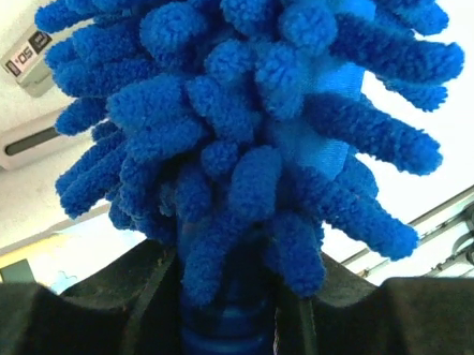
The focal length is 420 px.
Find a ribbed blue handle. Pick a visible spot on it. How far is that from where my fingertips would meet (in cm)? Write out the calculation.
Where the fingertips would meet: at (226, 212), depth ≈ 14.9 cm
Ribbed blue handle: at (227, 336), depth ≈ 9.2 cm
Ahead = object depth − fingertip depth = 9.2 − 14.9 = -5.7 cm
Right of the fingertips ≈ 0.1 cm
Down from the fingertips ≈ 2.0 cm
Straight-line distance = √(ahead² + right² + down²) = √((-5.7)² + 0.1² + 2.0²) = 6.0 cm
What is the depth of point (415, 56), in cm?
7.0
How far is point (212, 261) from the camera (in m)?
0.085
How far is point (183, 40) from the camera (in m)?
0.079
